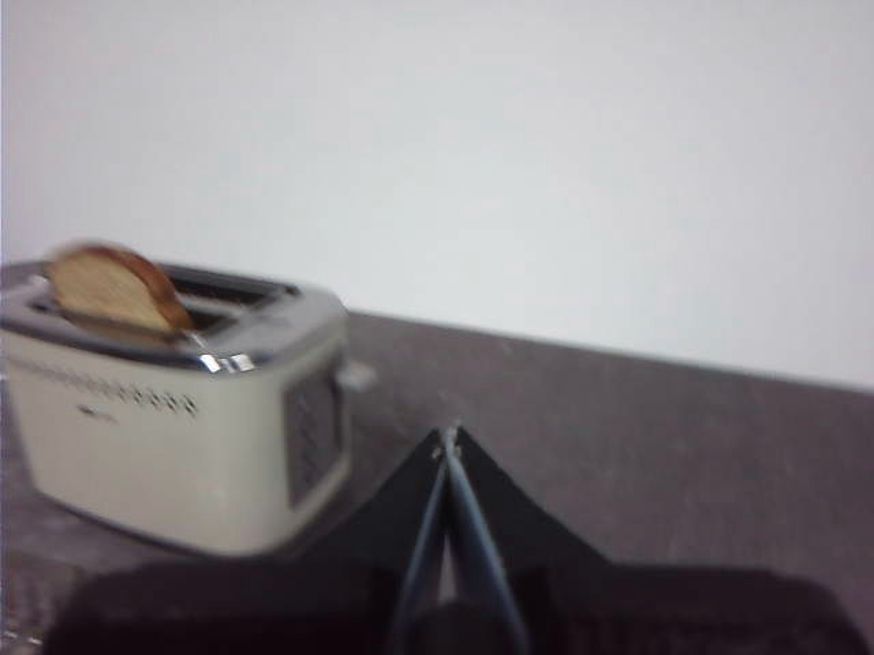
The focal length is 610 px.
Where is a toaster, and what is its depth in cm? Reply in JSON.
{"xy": [171, 411], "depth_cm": 39.8}
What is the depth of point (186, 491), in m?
0.426
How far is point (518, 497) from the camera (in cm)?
9.8
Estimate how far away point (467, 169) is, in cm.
76.6
